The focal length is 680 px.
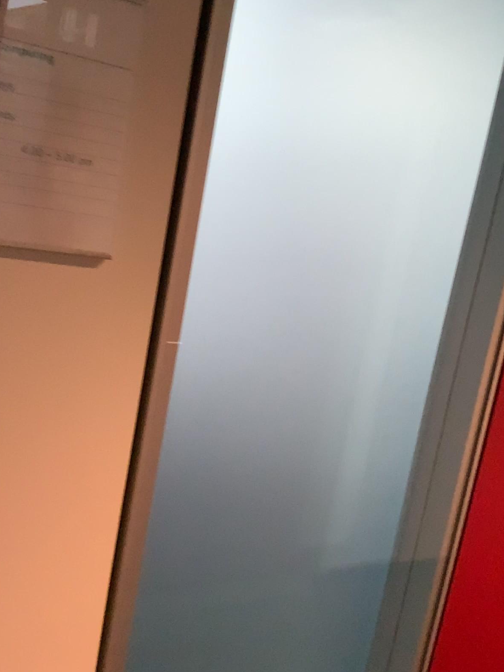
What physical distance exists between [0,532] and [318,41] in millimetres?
599

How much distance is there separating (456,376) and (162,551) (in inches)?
17.1

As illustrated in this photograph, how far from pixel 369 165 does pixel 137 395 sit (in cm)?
41

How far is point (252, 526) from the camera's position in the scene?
0.89 m

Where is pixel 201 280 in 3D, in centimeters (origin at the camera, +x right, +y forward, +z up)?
(-6, 76, 6)

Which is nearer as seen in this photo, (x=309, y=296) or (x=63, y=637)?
(x=63, y=637)

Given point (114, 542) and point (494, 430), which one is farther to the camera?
point (494, 430)

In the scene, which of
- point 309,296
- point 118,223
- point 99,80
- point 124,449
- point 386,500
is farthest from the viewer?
point 386,500

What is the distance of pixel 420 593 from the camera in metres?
0.94

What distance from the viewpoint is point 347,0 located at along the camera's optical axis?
751mm

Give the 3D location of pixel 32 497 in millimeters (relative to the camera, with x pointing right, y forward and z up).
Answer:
(-198, 619, -146)

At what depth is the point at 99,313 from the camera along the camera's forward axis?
0.60 m

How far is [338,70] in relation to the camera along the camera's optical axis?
77cm

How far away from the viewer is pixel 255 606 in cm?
92

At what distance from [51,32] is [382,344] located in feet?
1.89

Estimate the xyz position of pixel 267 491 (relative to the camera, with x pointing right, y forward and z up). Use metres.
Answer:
(0.02, 0.89, -0.20)

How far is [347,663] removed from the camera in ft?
3.41

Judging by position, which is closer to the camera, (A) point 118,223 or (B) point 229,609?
(A) point 118,223

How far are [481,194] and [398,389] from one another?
28 centimetres

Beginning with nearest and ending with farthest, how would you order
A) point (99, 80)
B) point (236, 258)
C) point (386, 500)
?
point (99, 80) → point (236, 258) → point (386, 500)

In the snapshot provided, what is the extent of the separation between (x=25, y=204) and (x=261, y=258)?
31 centimetres

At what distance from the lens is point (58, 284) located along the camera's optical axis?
22.7 inches

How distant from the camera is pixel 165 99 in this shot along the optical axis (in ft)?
1.90
